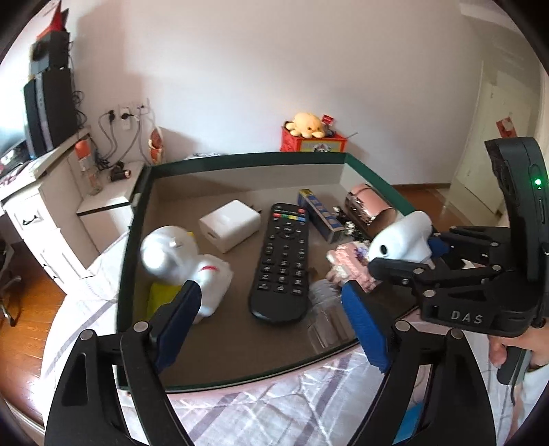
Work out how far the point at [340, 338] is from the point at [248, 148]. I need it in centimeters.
118.0 cm or so.

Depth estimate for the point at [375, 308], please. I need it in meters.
Its depth is about 0.082 m.

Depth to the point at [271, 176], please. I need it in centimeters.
I'd say 28.2 cm.

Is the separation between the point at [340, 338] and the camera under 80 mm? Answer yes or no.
No

